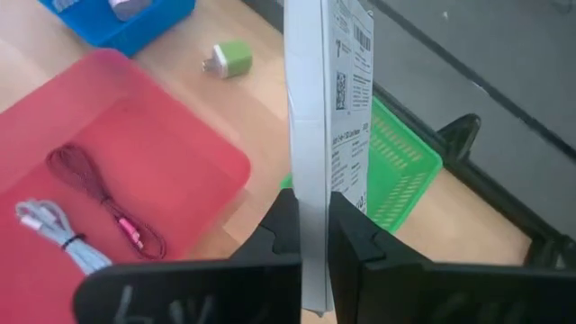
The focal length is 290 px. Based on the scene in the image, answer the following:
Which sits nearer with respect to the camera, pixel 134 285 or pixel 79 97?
pixel 134 285

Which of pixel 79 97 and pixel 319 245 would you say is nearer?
pixel 319 245

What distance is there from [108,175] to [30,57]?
0.163 meters

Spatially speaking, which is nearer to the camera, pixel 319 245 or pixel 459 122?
pixel 319 245

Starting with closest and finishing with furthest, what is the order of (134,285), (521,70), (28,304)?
(134,285)
(28,304)
(521,70)

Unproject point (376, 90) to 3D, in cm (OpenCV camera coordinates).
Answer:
(11.5, -9.1, 37.8)

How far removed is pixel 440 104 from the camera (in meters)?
1.448

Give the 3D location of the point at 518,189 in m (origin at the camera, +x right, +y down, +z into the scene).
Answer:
(1.111, 0.140, 1.395)

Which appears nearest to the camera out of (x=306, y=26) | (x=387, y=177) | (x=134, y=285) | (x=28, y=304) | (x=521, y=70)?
(x=134, y=285)

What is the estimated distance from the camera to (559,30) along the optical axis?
73.17 inches

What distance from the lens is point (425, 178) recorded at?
0.310 metres

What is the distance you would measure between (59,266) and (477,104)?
1.758m

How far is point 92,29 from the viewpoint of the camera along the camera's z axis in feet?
1.111

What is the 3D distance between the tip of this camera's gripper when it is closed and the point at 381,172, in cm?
26.9

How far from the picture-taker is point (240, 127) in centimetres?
34.2

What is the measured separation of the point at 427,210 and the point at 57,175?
1.337 ft

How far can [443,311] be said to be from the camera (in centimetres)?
3.8

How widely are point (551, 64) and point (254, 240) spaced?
7.846 feet

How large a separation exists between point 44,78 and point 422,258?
1.316ft

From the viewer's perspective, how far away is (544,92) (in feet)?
5.458

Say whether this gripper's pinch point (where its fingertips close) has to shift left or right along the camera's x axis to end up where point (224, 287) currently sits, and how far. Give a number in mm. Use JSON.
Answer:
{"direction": "left", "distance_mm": 18}

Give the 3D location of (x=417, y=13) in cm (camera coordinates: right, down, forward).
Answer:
(73.4, -83.9, 165.2)

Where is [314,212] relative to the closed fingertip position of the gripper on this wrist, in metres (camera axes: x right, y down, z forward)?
(-0.003, -0.003, -0.021)

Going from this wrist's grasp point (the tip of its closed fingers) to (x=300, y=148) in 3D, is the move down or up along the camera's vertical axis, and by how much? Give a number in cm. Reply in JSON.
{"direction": "up", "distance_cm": 2.2}

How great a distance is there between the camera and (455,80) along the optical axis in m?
1.520

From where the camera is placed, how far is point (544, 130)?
5.073ft

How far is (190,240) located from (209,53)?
0.740 ft
